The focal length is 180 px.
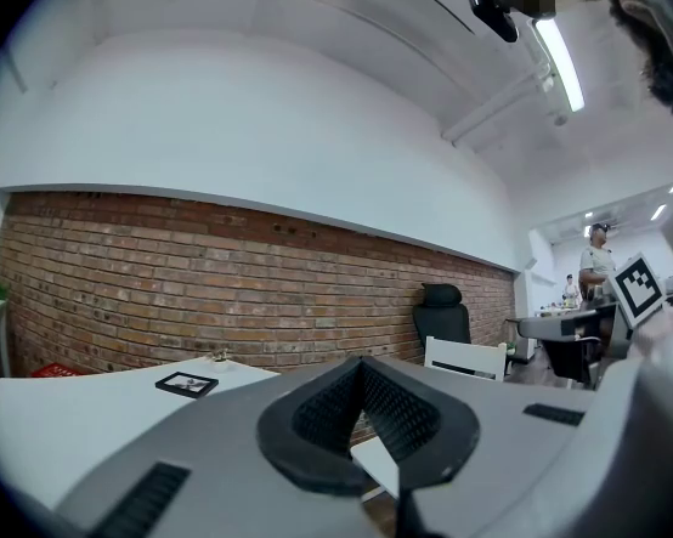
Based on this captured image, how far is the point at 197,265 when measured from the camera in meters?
0.73

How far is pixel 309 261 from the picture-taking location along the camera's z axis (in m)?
0.93

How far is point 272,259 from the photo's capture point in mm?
864

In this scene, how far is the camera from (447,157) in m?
1.42

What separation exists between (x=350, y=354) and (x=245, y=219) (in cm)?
86.9

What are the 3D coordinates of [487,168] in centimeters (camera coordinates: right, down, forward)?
(214.6, -146.4, 190.4)

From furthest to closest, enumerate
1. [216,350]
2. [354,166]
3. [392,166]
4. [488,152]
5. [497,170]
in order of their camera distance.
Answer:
[497,170] → [488,152] → [392,166] → [354,166] → [216,350]

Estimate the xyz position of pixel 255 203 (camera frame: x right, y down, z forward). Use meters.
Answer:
(-0.358, -0.284, 0.753)

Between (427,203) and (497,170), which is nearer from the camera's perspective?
(427,203)

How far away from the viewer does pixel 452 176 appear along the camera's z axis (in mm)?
1385

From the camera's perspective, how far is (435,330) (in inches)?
38.31

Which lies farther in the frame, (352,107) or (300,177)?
(352,107)

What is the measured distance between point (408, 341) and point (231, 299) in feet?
3.42

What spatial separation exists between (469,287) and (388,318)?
3.315 feet

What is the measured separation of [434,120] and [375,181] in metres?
1.44

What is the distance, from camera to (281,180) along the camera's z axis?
0.79 m

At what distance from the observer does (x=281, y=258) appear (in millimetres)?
879

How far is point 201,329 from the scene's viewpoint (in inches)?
27.44

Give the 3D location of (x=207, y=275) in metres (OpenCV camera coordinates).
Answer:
(-0.577, 0.030, 0.742)

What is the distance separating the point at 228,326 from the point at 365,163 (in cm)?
111.8

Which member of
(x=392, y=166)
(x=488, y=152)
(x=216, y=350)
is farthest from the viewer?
(x=488, y=152)

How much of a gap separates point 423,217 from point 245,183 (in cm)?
105.9

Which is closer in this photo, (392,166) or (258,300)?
(258,300)
